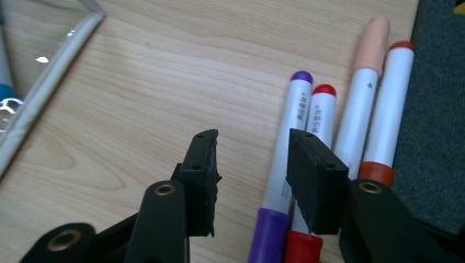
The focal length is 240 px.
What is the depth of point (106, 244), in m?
0.06
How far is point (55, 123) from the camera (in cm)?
16.7
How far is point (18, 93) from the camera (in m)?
0.18
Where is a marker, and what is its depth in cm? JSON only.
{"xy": [349, 145], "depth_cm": 13.4}
